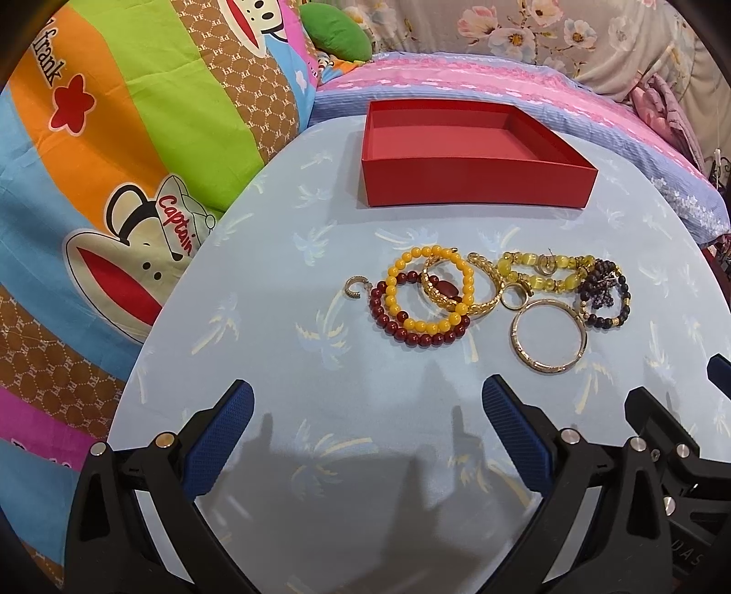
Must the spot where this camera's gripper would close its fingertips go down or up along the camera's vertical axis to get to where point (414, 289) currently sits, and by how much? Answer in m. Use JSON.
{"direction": "up", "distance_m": 0.040}

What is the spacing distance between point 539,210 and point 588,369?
16.5 centimetres

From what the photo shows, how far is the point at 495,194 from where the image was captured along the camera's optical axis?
0.23 metres

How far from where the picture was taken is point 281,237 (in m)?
0.25

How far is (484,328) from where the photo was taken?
16.9 centimetres

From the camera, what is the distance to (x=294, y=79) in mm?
386

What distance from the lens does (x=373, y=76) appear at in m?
0.57

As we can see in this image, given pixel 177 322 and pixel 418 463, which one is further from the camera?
pixel 177 322

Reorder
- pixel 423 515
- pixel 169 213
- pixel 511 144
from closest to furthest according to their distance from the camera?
1. pixel 423 515
2. pixel 169 213
3. pixel 511 144

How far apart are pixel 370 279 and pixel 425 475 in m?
0.14

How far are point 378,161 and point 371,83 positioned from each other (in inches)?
18.54

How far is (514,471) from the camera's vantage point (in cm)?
11.3

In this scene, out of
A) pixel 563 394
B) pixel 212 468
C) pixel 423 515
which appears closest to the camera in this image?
pixel 212 468

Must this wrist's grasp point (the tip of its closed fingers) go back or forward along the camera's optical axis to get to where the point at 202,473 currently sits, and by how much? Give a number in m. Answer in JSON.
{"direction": "back", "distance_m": 0.069}

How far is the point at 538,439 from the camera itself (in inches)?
2.56

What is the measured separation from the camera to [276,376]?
0.17 m

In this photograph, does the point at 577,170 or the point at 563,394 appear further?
the point at 577,170

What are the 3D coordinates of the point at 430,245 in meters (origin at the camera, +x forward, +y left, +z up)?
(0.218, -0.052, 0.041)

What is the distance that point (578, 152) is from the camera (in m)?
0.21

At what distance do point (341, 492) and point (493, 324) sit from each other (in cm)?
13.7

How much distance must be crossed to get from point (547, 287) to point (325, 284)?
0.549 feet

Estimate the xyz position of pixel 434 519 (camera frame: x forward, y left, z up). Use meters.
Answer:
(0.106, -0.035, -0.112)

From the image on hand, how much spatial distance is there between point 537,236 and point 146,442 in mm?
358

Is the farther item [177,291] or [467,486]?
[177,291]

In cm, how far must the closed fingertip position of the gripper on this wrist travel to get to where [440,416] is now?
5.2

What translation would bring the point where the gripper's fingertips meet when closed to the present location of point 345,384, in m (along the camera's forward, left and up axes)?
(0.028, 0.011, -0.017)

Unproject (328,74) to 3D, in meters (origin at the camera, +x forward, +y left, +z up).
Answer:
(0.583, 0.100, 0.602)
